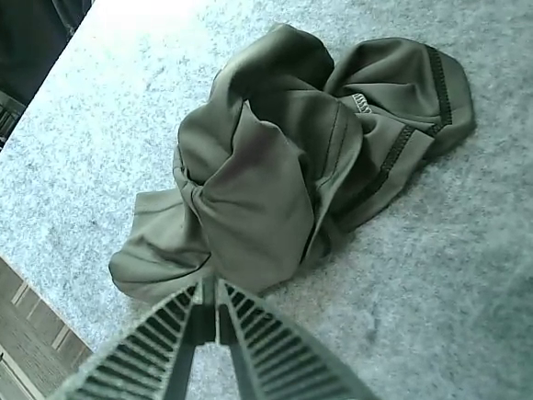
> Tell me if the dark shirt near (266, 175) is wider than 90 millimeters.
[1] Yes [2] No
[1]
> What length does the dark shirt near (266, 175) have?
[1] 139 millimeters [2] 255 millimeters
[2]
